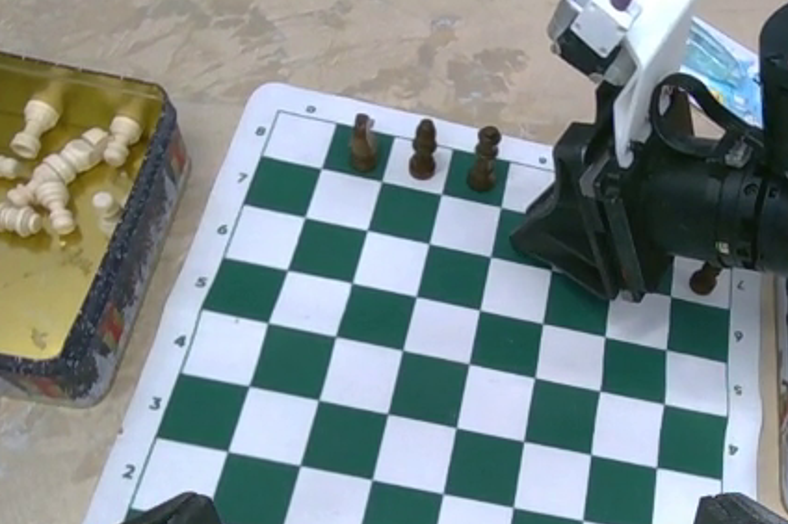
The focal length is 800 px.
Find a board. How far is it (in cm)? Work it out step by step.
Position in the image: (454, 433)
Endpoints: (151, 351), (754, 457)
Size in pixels = sqrt((754 - 151)^2 + (457 - 351)^2) = 612 px
True size ≈ 33.1 cm
Distance from the camera = focal length * true size / size in pixels = 800 * 33.1 / 612 = 43.3 cm
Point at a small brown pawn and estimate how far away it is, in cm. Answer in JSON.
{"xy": [422, 164], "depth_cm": 48.2}
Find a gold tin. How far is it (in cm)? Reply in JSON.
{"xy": [6, 327], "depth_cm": 40.8}
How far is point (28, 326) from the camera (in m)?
0.409
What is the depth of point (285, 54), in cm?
51.7
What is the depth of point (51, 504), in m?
0.380
